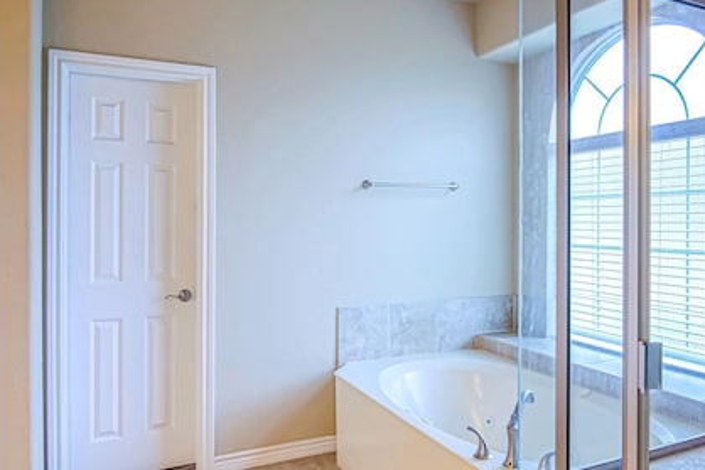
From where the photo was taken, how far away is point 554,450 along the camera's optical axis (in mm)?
1485

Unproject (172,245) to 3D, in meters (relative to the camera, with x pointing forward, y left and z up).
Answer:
(2.92, 0.91, -0.05)

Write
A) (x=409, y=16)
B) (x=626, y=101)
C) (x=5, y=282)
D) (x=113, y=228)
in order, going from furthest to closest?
(x=409, y=16) > (x=113, y=228) > (x=5, y=282) > (x=626, y=101)

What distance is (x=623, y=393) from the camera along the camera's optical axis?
4.37 feet

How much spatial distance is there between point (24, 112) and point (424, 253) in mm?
2126

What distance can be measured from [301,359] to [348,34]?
6.03 ft

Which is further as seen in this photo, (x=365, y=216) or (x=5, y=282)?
(x=365, y=216)

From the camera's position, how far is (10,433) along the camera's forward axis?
230 cm

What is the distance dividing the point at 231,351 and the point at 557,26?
86.9 inches

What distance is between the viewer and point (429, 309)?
3384mm

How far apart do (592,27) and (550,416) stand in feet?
3.54

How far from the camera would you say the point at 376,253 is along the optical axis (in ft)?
10.7

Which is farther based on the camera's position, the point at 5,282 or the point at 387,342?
the point at 387,342

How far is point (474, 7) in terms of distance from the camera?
3.48m

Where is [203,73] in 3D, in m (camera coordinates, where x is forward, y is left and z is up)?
(2.87, 0.74, 0.81)

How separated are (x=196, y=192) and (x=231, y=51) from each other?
0.75 metres

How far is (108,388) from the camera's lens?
2831 millimetres

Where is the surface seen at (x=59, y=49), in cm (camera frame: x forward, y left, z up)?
(262, 131, 83)

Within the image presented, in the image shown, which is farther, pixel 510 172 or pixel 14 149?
pixel 510 172

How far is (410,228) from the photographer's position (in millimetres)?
3355

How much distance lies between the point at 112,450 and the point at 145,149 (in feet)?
4.91

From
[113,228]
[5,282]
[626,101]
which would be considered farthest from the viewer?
[113,228]

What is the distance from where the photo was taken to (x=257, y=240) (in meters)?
3.00
